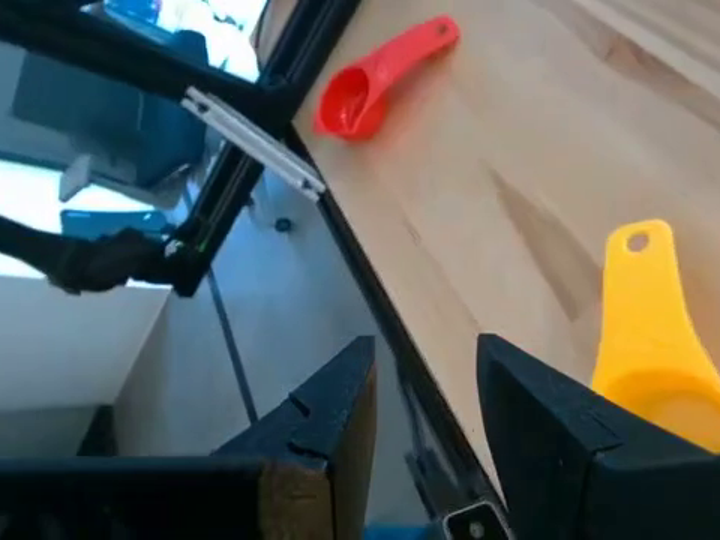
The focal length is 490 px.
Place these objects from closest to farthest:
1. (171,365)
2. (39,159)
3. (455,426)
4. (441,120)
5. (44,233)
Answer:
(455,426) → (441,120) → (44,233) → (39,159) → (171,365)

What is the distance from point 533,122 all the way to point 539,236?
74 millimetres

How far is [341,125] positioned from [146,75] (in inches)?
7.09

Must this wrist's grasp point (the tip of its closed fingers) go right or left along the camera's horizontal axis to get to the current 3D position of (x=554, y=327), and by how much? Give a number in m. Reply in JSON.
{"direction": "right", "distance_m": 0.096}

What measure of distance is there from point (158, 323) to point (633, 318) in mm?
3120

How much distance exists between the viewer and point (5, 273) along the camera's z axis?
101.23 inches

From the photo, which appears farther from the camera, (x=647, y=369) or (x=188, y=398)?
(x=188, y=398)

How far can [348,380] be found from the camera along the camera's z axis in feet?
0.263

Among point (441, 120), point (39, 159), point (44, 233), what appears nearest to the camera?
point (441, 120)

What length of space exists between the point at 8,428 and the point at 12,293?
1047 mm

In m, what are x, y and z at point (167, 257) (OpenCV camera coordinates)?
(-0.247, -0.016, 0.637)

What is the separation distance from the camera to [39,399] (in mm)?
3092

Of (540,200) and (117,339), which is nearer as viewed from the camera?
(540,200)

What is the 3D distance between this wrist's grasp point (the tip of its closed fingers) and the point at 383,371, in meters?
0.271

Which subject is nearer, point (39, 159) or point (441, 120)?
point (441, 120)

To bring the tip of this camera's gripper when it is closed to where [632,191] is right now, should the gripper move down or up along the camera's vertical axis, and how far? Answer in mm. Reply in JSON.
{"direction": "up", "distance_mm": 61}

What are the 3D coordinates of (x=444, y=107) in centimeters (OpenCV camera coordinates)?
(6.4, -12.1, 35.9)

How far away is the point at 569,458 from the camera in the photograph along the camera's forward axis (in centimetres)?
6.3

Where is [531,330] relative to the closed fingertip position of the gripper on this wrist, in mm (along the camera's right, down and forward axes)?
(87, 18, 177)

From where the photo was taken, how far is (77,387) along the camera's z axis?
3.172 metres

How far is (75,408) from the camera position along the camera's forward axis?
128.06 inches

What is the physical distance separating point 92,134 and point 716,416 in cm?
189.9

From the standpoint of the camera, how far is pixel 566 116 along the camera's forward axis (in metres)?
0.283

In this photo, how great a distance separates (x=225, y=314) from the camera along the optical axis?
7.450 feet

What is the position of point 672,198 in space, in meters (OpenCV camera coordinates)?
(0.157, -0.036, 0.234)

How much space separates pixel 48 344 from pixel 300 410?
339.0 cm

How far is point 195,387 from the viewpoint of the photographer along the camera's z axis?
2.478 metres
